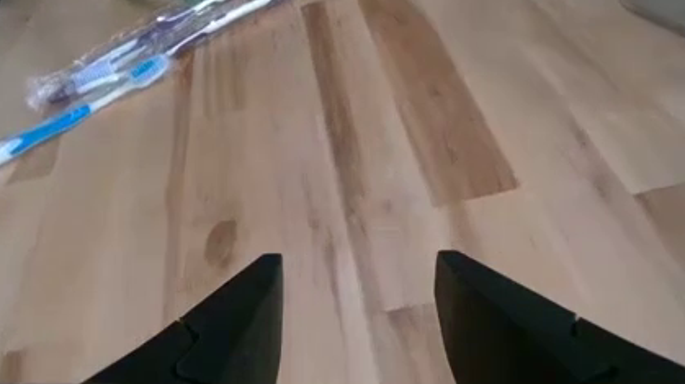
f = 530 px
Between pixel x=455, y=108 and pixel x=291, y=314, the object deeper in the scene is pixel x=455, y=108.
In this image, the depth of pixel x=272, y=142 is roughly 31 centimetres.
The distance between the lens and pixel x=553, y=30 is 34 centimetres.
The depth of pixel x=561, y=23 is 34 centimetres.
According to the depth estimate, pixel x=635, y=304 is 22 centimetres from the camera.
